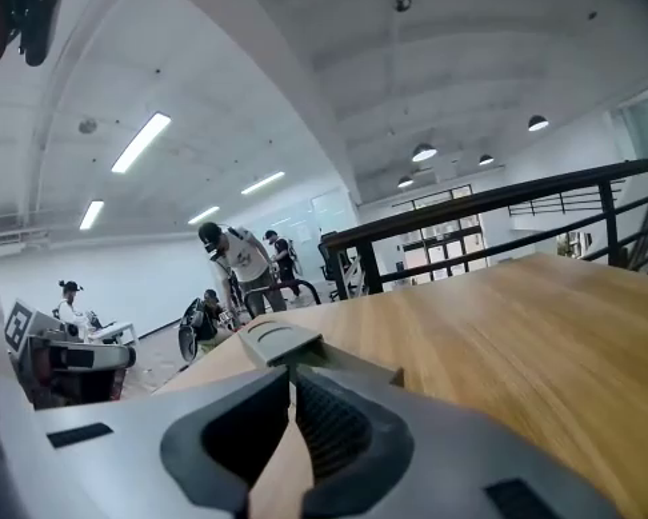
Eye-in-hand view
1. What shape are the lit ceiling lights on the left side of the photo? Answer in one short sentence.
They are long, thin rectangles.
2. Can you tell if the surface at (391, 168) is closer to the camera than the surface at (430, 354)? Reply YES or NO.
NO
3. Verify: the surface at (294, 223) has smaller depth from the camera than the surface at (339, 160). Reply YES or NO.
NO
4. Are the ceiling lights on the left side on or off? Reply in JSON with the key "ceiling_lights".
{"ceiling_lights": "on"}
5. which of the point near (278, 342) and the surface at (444, 240) does the camera see from farther away
Answer in a sentence.
The surface at (444, 240), it's more distant.
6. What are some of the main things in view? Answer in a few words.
gripper, wooden surface, black railing, people, ceiling lights
7. Compare the surface at (110, 271) with the surface at (362, 354): which one is closer to the camera? Tell me briefly.
Looks like the surface at (362, 354).
